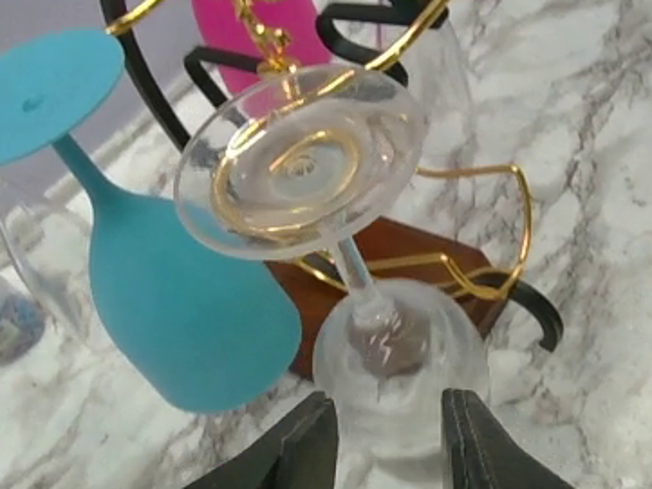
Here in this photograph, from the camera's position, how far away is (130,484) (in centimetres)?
47.3

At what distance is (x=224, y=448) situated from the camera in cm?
46.8

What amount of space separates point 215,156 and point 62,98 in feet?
0.298

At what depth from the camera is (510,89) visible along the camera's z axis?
604mm

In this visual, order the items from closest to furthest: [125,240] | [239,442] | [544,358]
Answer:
[125,240], [544,358], [239,442]

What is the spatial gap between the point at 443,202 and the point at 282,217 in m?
0.378

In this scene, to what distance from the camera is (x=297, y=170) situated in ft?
0.624

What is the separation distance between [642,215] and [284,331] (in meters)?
0.278

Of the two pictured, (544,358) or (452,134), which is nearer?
(544,358)

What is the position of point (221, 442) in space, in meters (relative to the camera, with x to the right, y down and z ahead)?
(-0.069, 0.132, 0.472)

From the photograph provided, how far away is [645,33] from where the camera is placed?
597 millimetres

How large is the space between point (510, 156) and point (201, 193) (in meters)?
0.404

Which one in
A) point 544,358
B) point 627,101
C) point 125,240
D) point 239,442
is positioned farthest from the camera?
point 627,101

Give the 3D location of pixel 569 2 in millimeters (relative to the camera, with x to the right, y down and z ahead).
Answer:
(226, -224, 655)

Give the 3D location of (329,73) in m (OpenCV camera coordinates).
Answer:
(0.002, -0.047, 0.205)

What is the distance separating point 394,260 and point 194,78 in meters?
0.176

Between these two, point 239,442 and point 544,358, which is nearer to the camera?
point 544,358

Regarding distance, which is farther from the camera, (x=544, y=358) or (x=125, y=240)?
(x=544, y=358)

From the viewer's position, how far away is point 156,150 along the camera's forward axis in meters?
0.699

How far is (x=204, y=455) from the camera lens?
18.48 inches

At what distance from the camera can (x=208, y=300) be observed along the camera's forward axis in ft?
1.056

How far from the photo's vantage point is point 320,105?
0.649ft

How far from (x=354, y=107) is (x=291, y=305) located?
7.78 inches
